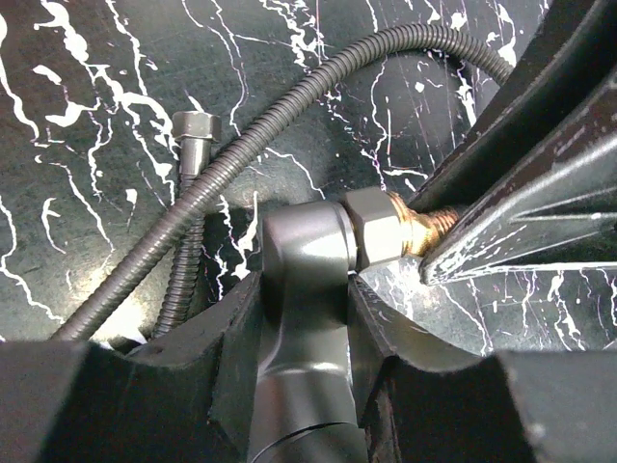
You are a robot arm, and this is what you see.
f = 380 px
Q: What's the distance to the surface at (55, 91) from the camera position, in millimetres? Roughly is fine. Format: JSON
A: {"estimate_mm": 181}
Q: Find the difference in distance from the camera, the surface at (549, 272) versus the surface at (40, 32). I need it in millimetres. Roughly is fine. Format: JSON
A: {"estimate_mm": 114}
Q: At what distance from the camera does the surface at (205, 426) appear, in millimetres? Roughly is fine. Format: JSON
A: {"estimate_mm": 64}
